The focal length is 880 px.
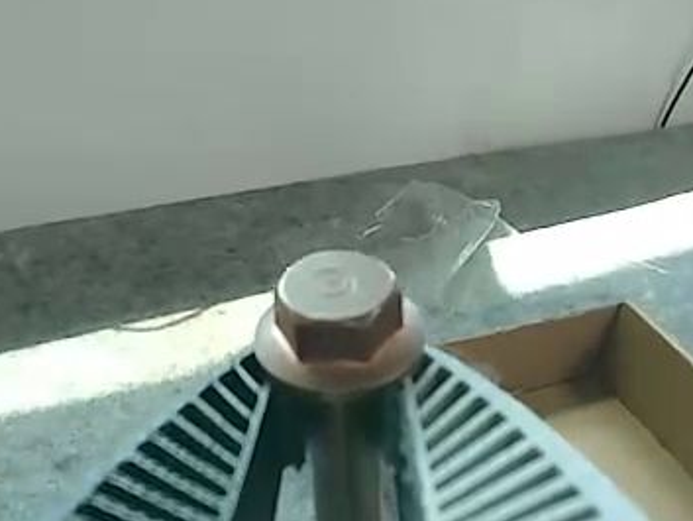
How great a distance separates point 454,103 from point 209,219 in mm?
198

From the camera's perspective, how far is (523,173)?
64.9 centimetres

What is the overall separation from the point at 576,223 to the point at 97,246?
316 millimetres

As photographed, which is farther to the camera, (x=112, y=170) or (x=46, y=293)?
(x=112, y=170)

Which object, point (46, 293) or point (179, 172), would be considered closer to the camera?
point (46, 293)

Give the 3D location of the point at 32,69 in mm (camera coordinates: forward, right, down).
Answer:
(464, -165, -100)

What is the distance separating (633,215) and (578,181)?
0.049m

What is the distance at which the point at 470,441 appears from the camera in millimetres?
103

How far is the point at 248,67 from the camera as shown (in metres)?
0.525

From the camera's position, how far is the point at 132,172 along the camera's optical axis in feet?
1.732

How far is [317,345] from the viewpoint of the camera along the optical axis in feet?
0.368

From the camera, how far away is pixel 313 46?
537 mm

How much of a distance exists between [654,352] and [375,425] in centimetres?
34.9

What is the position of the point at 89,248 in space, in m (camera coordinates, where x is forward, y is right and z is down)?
(0.505, -0.145, -0.007)

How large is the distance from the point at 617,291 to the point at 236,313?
0.235 m

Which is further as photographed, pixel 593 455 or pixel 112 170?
pixel 112 170

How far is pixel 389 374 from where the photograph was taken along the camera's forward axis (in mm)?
112

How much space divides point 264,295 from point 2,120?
0.167m

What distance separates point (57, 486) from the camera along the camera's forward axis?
373 millimetres

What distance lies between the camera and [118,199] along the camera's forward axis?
53.5 centimetres

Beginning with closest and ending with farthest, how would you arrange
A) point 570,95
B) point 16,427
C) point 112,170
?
point 16,427 → point 112,170 → point 570,95

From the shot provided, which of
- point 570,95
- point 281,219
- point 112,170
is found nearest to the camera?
point 112,170

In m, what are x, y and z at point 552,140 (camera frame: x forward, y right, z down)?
(0.696, 0.164, -0.095)
